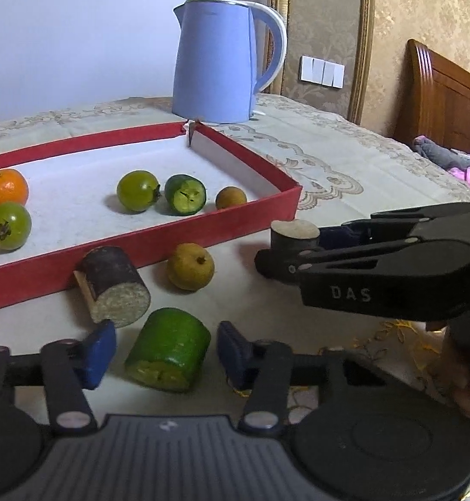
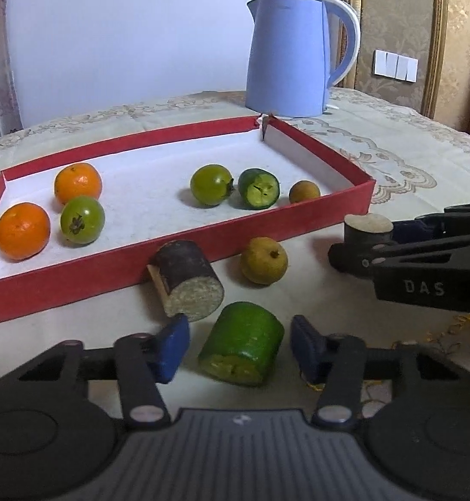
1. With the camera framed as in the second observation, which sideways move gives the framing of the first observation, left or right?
right
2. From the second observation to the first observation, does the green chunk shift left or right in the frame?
left
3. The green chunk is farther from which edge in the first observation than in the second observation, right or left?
right
